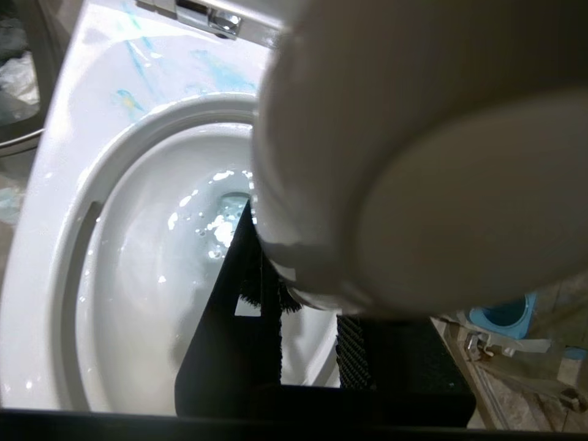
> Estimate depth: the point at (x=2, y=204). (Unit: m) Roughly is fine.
It's 0.71 m away.
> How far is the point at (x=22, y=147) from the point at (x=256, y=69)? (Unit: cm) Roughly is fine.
Looks like 31 cm.
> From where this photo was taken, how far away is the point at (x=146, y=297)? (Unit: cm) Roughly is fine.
It's about 47 cm away.
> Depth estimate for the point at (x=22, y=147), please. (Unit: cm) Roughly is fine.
Its depth is about 46 cm.
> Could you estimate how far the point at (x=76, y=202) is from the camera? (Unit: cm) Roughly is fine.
34 cm, roughly.
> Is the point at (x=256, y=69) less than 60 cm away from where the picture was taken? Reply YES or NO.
YES
